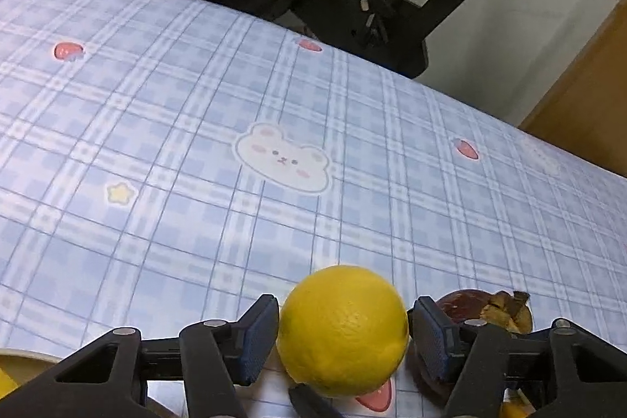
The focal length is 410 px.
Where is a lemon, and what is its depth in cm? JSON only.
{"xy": [343, 330], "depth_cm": 14.8}
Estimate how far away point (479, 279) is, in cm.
26.9
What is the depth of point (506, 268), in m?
0.288
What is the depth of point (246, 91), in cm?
29.1
